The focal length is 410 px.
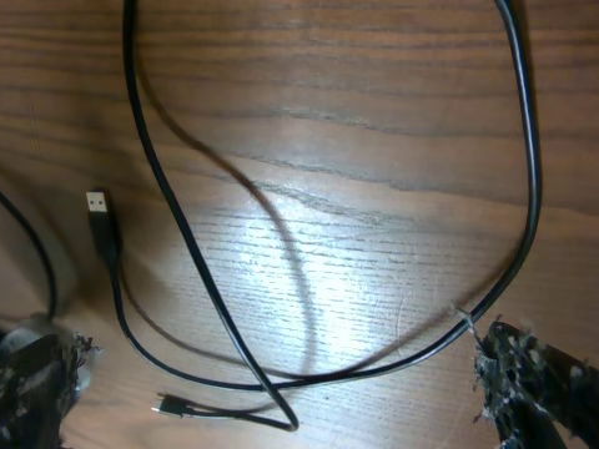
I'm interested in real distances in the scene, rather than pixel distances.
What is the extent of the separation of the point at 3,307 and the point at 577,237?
0.37 m

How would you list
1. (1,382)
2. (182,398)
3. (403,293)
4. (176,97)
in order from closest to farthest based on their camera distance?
(1,382), (176,97), (403,293), (182,398)

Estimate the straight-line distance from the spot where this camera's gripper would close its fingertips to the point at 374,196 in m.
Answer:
0.12

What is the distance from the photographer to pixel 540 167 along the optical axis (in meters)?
0.18

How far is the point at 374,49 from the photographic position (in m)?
0.17

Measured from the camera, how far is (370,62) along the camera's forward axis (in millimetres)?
174

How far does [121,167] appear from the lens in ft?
0.72

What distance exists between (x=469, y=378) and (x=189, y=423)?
20.7 cm

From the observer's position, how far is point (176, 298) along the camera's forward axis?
0.833 feet

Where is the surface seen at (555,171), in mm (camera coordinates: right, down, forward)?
(108, -23, 180)

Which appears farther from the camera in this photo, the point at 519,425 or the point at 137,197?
the point at 137,197

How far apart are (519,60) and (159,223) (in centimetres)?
19.1

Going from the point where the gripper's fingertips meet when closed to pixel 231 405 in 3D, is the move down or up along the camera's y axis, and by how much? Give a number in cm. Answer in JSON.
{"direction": "down", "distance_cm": 9.7}

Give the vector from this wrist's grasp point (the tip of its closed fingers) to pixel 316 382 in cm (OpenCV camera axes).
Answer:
(1.9, 6.7, 16.7)

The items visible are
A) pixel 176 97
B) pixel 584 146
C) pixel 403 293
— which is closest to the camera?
pixel 584 146

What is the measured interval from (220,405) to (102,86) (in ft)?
0.75

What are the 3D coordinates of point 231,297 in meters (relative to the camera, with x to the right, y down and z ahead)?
(-0.042, 0.044, 0.244)

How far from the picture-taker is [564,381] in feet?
0.24

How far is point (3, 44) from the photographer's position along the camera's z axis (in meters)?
0.20

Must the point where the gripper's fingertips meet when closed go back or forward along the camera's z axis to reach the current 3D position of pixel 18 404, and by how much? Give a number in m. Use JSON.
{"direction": "back", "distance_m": 0.023}

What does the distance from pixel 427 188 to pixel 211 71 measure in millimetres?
115

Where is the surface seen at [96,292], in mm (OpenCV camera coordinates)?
(-139, 47, 266)

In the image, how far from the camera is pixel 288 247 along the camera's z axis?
22.2 cm

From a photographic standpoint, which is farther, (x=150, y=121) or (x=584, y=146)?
(x=150, y=121)

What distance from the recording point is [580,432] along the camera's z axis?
68 mm

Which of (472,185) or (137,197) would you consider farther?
(137,197)

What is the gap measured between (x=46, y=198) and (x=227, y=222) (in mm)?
119
